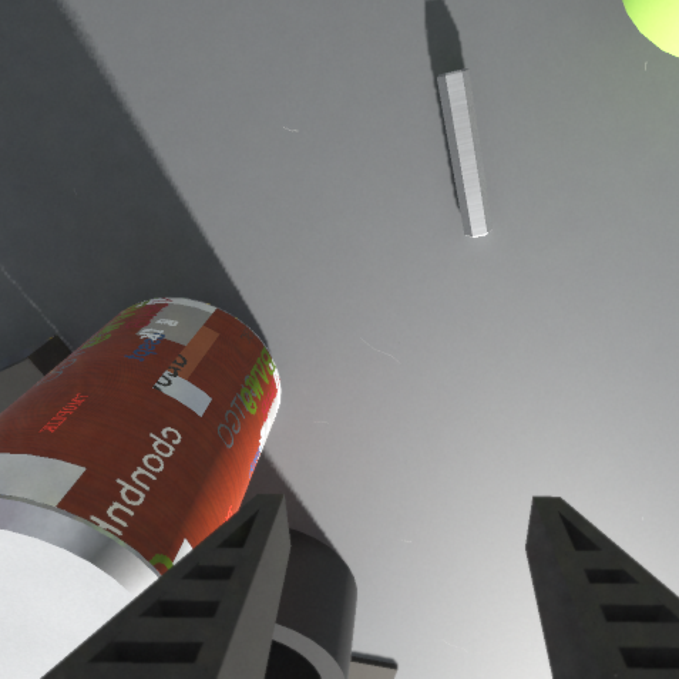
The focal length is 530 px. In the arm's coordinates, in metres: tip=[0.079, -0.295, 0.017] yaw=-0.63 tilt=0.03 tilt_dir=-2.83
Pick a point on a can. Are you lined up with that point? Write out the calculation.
Can: at (98, 483)
Where the gripper would land: (411, 284)
Error right in the picture ≈ -0.070 m
Error up in the picture ≈ -0.010 m
Picture right, in the arm's axes = (cos(yaw), sin(yaw)) = (cos(-0.63), sin(-0.63)) = (0.808, -0.589)
Picture up, in the arm's axes = (-sin(yaw), cos(yaw)) = (0.589, 0.808)
Move = error right × picture right + error up × picture up = -0.070 × (0.808, -0.589) + (-0.010) × (0.589, 0.808) = (-0.062, 0.033) m
New position = tip + move = (0.079, -0.295) + (-0.062, 0.033) = (0.017, -0.262) m
Length of the move = √((-0.062)² + 0.033²) = 0.070 m
Lined up (within 0.02 m)? 0.070 ≥ 0.02, so no
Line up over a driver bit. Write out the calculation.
Driver bit: at (466, 151)
Where the gripper would land: (411, 284)
Error right in the picture ≈ 0.016 m
Error up in the picture ≈ 0.049 m
Picture right, in the arm's axes = (cos(yaw), sin(yaw)) = (cos(-0.63), sin(-0.63)) = (0.808, -0.589)
Picture up, in the arm's axes = (-sin(yaw), cos(yaw)) = (0.589, 0.808)
Move = error right × picture right + error up × picture up = 0.016 × (0.808, -0.589) + 0.049 × (0.589, 0.808) = (0.042, 0.030) m
New position = tip + move = (0.079, -0.295) + (0.042, 0.030) = (0.121, -0.265) m
Length of the move = √(0.042² + 0.030²) = 0.052 m
Lined up before the move (within 0.02 m)? 0.052 ≥ 0.02, so no
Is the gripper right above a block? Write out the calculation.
Block: at (7, 380)
Where the gripper would land: (411, 284)
Error right in the picture ≈ -0.151 m
Error up in the picture ≈ -0.032 m
Picture right, in the arm's axes = (cos(yaw), sin(yaw)) = (cos(-0.63), sin(-0.63)) = (0.808, -0.589)
Picture up, in the arm's axes = (-sin(yaw), cos(yaw)) = (0.589, 0.808)
Move = error right × picture right + error up × picture up = -0.151 × (0.808, -0.589) + (-0.032) × (0.589, 0.808) = (-0.141, 0.063) m
New position = tip + move = (0.079, -0.295) + (-0.141, 0.063) = (-0.062, -0.232) m
Length of the move = √((-0.141)² + 0.063²) = 0.154 m
Lined up (within 0.02 m)? 0.154 ≥ 0.02, so no
